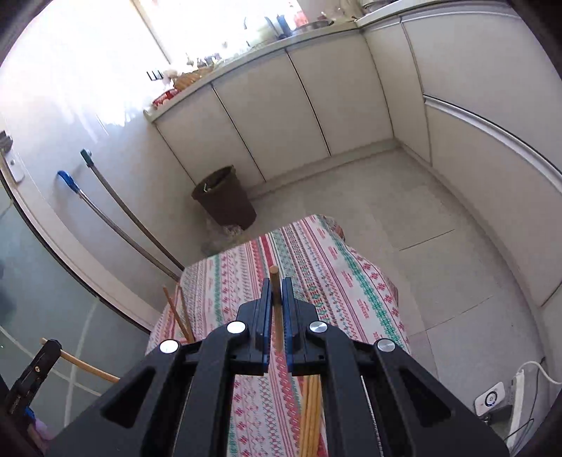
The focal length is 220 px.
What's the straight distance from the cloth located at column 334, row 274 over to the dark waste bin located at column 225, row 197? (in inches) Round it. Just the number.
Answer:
29
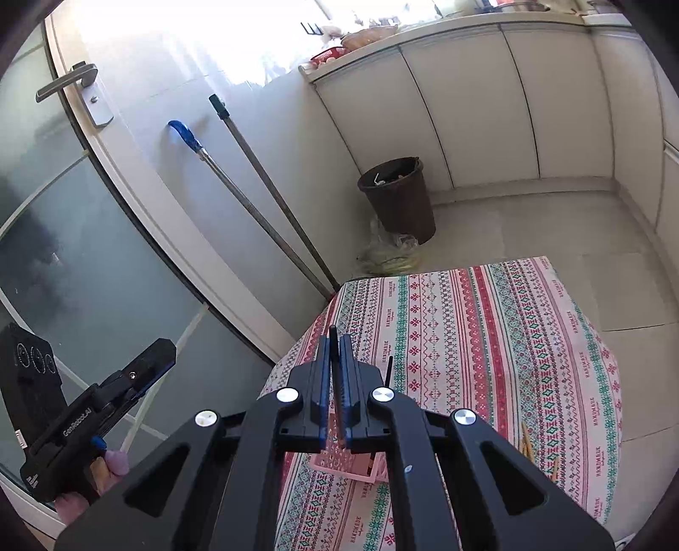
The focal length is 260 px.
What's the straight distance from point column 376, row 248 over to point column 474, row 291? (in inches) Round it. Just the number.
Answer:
25
